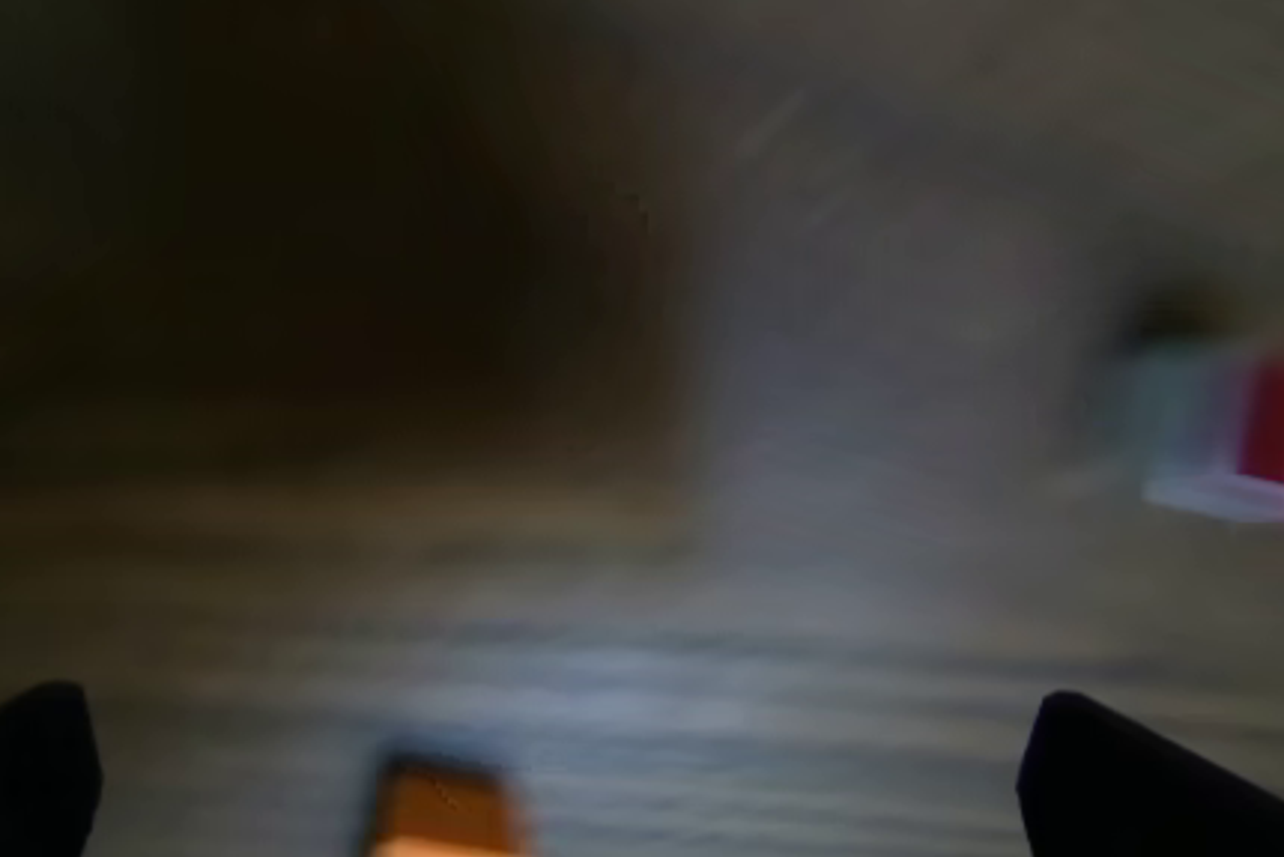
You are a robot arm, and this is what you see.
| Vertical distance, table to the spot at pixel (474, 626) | 0.000 metres. |
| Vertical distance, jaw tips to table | 0.083 metres. |
